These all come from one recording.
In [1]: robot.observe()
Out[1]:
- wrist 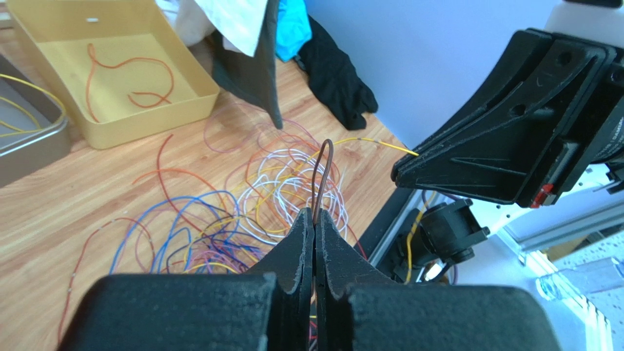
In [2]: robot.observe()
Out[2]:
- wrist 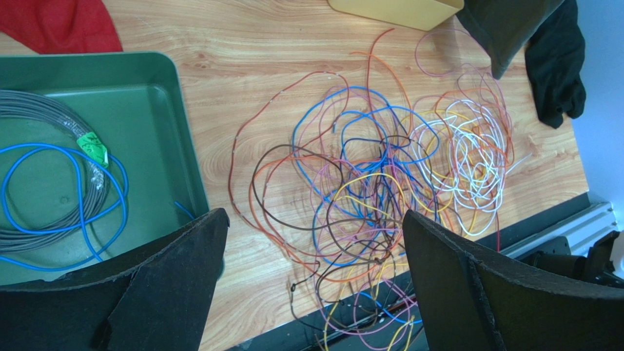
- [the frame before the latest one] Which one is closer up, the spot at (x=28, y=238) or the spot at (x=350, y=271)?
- The spot at (x=350, y=271), I think.
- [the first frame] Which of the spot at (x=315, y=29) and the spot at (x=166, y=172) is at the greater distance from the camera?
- The spot at (x=315, y=29) lies farther out.
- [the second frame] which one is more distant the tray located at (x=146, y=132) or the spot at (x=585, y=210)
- Farther: the spot at (x=585, y=210)
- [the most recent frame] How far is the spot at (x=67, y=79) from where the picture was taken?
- Close to 24.2 centimetres.
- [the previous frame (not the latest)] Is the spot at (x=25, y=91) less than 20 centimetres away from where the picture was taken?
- No.
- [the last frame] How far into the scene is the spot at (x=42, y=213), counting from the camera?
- The camera is 24.0 centimetres from the spot at (x=42, y=213).
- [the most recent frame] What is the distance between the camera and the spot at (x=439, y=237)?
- Approximately 10.7 centimetres.
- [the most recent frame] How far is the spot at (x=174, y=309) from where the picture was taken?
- 9.4 centimetres or so.
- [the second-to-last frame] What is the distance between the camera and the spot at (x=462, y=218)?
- Approximately 45.7 centimetres.
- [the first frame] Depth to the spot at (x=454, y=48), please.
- 63.5 centimetres.
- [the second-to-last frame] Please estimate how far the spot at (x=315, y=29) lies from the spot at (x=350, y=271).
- Looks like 76.5 centimetres.
